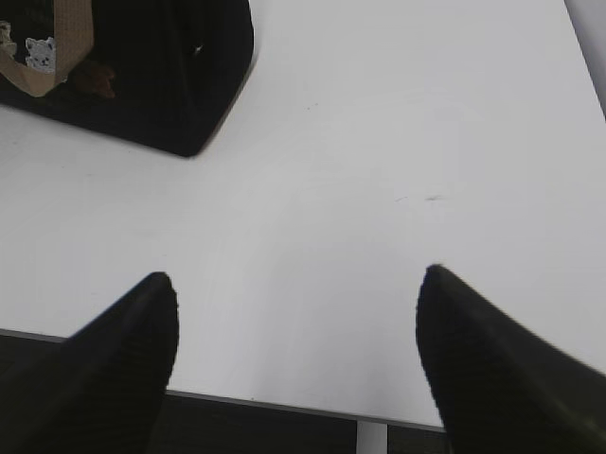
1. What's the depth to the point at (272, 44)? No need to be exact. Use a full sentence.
The z-distance from the camera to the point at (272, 44) is 20 inches.
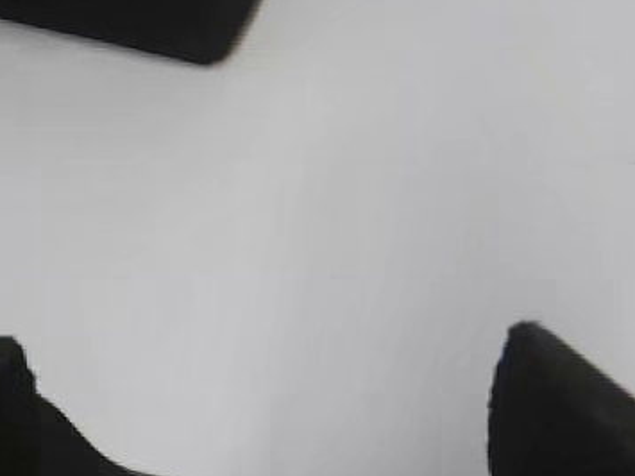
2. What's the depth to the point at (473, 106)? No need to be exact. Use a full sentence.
The z-distance from the camera to the point at (473, 106) is 17 inches.
